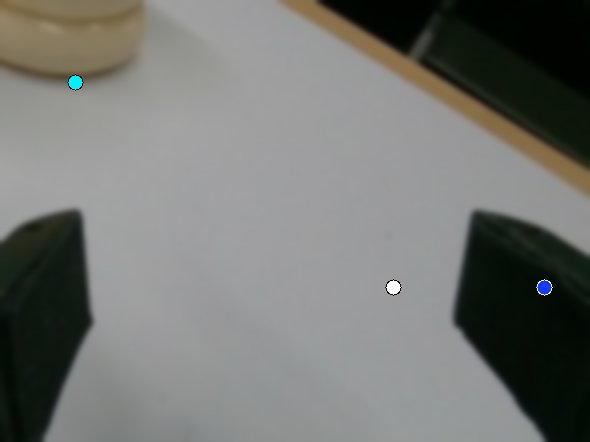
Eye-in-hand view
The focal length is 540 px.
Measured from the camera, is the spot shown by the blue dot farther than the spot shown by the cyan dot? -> No
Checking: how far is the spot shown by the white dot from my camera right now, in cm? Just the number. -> 25.9
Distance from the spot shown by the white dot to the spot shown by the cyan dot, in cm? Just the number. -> 19.1
